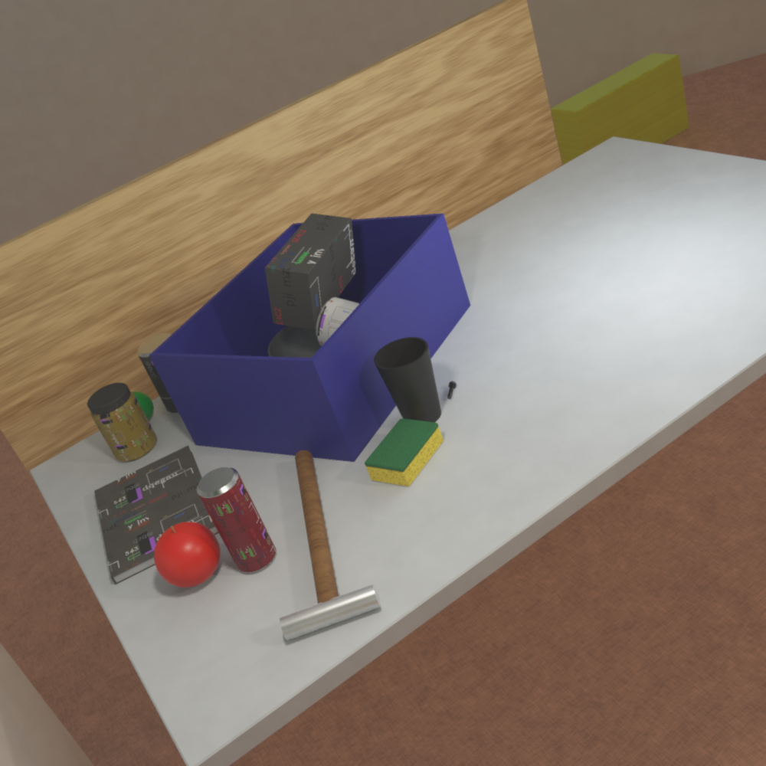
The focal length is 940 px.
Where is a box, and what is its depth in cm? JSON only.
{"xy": [310, 270], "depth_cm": 134.1}
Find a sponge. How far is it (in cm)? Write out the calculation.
Position in the image: (404, 452)
Edges: (380, 481), (428, 422)
Size in the image = √((428 − 380)² + (481 − 422)²) = 76 px
Actual size ≈ 10.3 cm
Distance = focal length × actual size ÷ size in the image = 940 × 10.3 ÷ 76 = 127.4 cm
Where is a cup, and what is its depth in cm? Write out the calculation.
Position in the image: (410, 378)
Edges: (398, 339), (414, 419)
Size in the image = √((414 − 398)² + (419 − 339)²) = 82 px
Actual size ≈ 11.3 cm
Distance = focal length × actual size ÷ size in the image = 940 × 11.3 ÷ 82 = 129.5 cm
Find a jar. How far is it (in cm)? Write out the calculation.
Position in the image: (122, 422)
Edges: (102, 387), (141, 457)
Size in the image = √((141 − 102)² + (457 − 387)²) = 80 px
Actual size ≈ 12.4 cm
Distance = focal length × actual size ÷ size in the image = 940 × 12.4 ÷ 80 = 145.7 cm
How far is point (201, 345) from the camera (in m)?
1.450
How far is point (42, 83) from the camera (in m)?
4.734
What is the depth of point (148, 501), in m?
1.344
